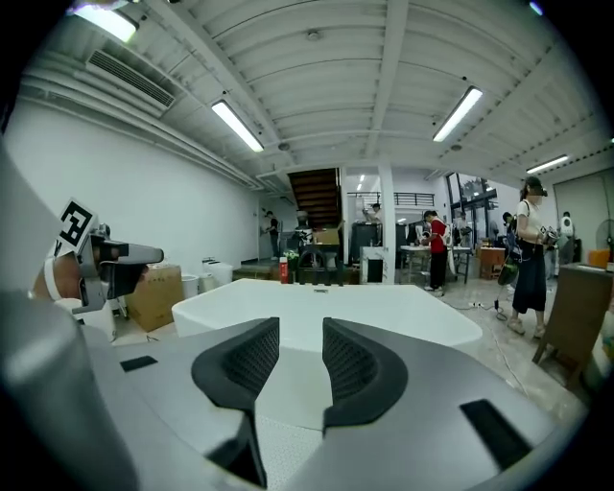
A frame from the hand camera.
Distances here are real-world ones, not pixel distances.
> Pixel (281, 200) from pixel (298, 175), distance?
My estimate is 5.1ft.
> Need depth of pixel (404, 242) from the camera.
That's 9.5ft.
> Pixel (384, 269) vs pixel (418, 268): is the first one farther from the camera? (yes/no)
No
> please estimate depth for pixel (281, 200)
Estimated at 16.3ft.
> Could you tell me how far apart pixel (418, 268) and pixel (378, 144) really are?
Close to 9.1ft.
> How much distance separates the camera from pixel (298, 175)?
11.7ft or so.
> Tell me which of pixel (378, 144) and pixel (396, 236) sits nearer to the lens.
Looks like pixel (378, 144).
